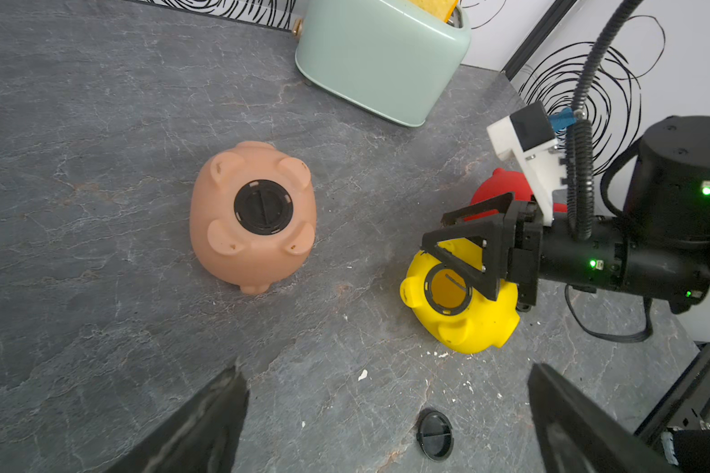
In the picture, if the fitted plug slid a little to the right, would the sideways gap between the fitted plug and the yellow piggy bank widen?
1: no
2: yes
1
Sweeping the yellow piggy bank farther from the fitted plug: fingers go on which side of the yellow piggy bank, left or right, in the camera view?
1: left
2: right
1
